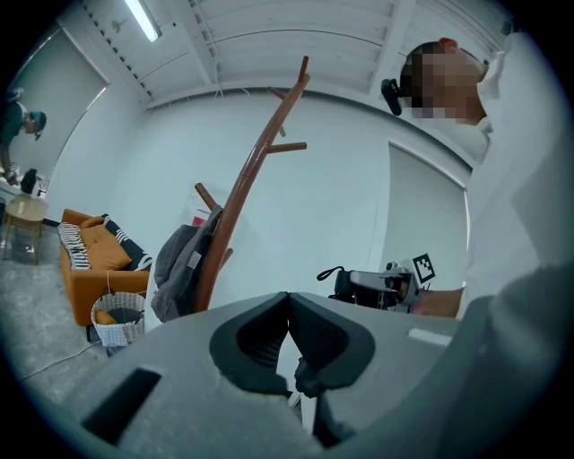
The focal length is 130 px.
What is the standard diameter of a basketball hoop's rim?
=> 18 inches (about 46 cm)
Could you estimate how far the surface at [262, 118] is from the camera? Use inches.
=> 45.1 in
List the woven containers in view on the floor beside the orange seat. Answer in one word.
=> Basket
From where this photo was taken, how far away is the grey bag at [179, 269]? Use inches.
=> 6.9 in
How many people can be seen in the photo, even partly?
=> Two people
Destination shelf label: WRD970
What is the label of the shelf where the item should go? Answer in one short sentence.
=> The item should go to the shelf labelled WRD970.
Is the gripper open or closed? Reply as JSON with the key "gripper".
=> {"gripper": "closed"}
